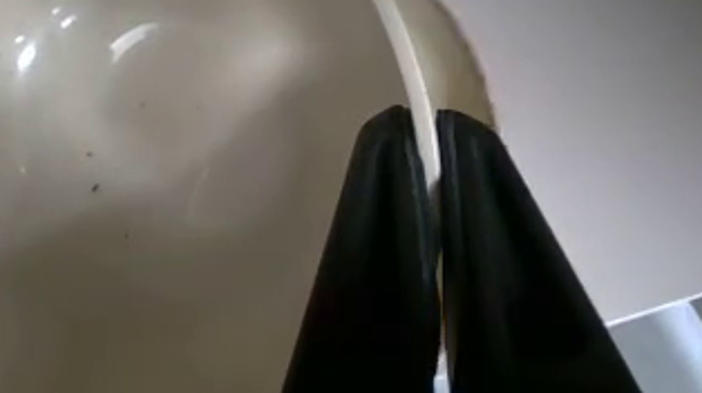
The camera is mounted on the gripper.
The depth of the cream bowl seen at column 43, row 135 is 17.5 centimeters.
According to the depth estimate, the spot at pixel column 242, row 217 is 17.3 centimeters from the camera.
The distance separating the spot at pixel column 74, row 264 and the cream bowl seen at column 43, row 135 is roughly 3.2 centimeters.
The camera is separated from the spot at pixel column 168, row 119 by 17.5 centimeters.
